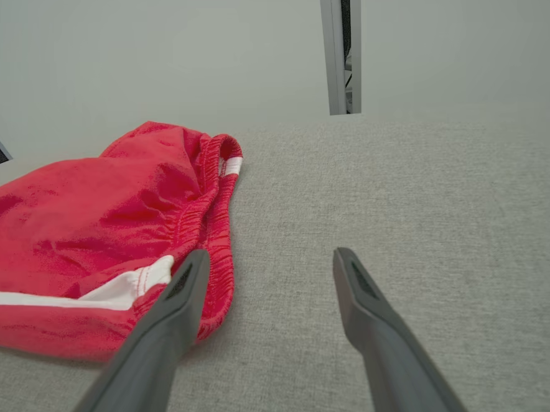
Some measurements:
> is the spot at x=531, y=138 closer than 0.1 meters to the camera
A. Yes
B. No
B.
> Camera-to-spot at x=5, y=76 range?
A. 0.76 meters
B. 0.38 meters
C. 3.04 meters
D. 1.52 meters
A.
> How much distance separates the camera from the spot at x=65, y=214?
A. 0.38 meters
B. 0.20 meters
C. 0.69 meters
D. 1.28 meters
B.
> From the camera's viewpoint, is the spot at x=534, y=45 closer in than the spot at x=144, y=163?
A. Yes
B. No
B.
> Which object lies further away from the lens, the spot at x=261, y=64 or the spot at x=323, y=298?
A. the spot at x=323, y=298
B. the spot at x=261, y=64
B.
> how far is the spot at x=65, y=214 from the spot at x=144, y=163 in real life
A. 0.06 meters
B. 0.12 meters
A.
